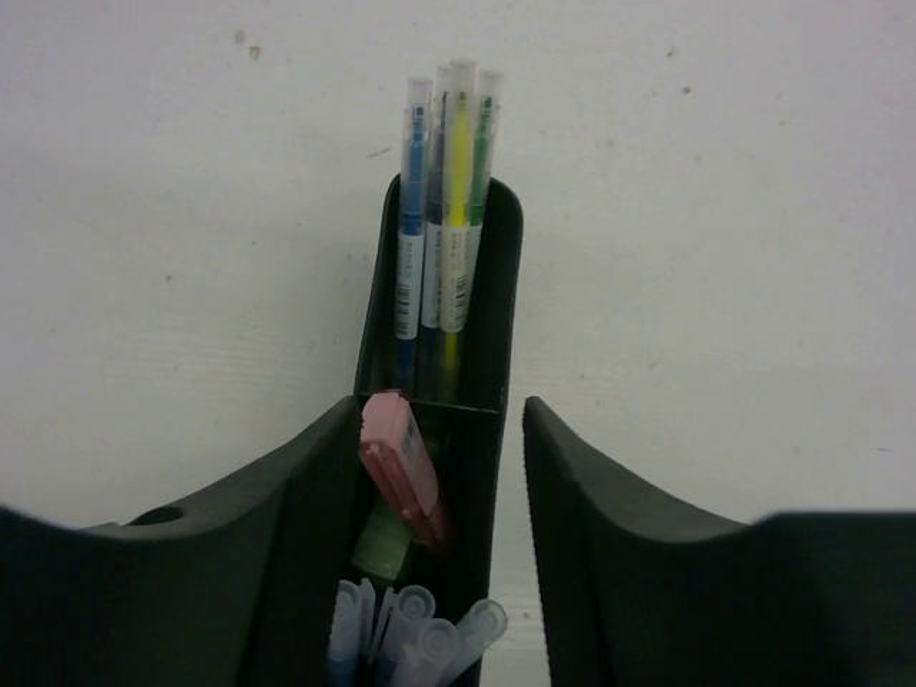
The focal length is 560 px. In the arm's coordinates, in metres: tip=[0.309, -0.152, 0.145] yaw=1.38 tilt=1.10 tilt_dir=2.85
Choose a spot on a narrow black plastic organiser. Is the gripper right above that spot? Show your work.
Narrow black plastic organiser: at (463, 430)
Where the gripper would land: (419, 449)
Offset right in the picture ≈ 0.018 m
Offset up in the picture ≈ 0.008 m
Picture right, in the arm's axes = (cos(yaw), sin(yaw)) = (cos(1.38), sin(1.38)) = (0.190, 0.982)
Picture up, in the arm's axes = (-sin(yaw), cos(yaw)) = (-0.982, 0.190)
Move = offset right × picture right + offset up × picture up = 0.018 × (0.190, 0.982) + 0.008 × (-0.982, 0.190) = (-0.004, 0.019) m
Goal = tip + move = (0.309, -0.152) + (-0.004, 0.019) = (0.305, -0.133) m
Length of the move = √((-0.004)² + 0.019²) = 0.019 m
Lined up (within 0.02 m)? 0.019 < 0.02, so yes
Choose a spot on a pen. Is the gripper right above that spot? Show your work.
Pen: at (421, 129)
Where the gripper would land: (419, 449)
Offset right in the picture ≈ -0.003 m
Offset up in the picture ≈ 0.102 m
Picture right, in the arm's axes = (cos(yaw), sin(yaw)) = (cos(1.38), sin(1.38)) = (0.190, 0.982)
Picture up, in the arm's axes = (-sin(yaw), cos(yaw)) = (-0.982, 0.190)
Move = offset right × picture right + offset up × picture up = -0.003 × (0.190, 0.982) + 0.102 × (-0.982, 0.190) = (-0.101, 0.016) m
Goal = tip + move = (0.309, -0.152) + (-0.101, 0.016) = (0.208, -0.136) m
Length of the move = √((-0.101)² + 0.016²) = 0.102 m
Lined up (within 0.02 m)? 0.102 ≥ 0.02, so no
